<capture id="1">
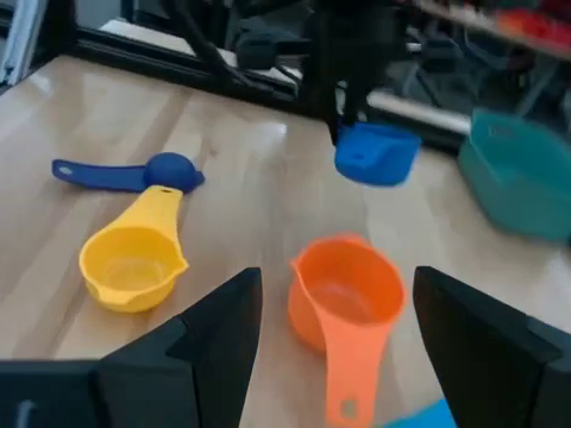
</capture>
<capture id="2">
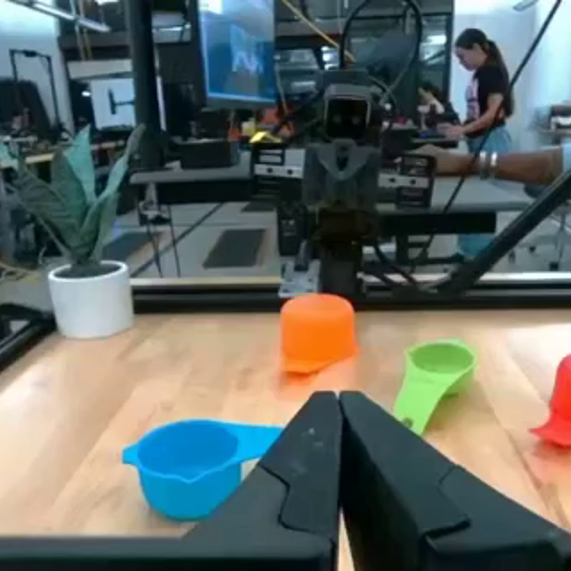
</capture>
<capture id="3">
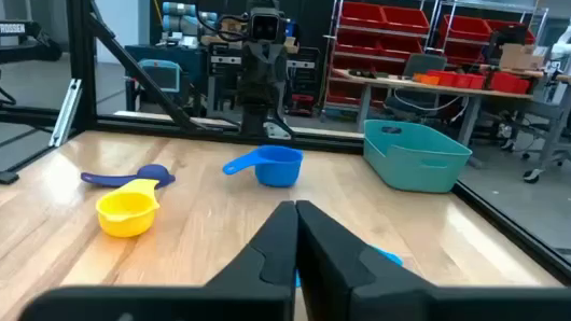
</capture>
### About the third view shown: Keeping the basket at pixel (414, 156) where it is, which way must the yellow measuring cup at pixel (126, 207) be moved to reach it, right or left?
right

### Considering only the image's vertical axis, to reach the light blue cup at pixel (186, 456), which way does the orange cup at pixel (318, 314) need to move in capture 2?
down

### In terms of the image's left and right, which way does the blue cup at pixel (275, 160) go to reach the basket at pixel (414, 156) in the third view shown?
right

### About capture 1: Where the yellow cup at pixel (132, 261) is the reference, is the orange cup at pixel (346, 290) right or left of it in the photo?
right

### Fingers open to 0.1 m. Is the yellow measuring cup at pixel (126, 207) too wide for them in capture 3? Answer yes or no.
no

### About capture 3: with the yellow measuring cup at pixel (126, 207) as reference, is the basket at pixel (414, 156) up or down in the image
up

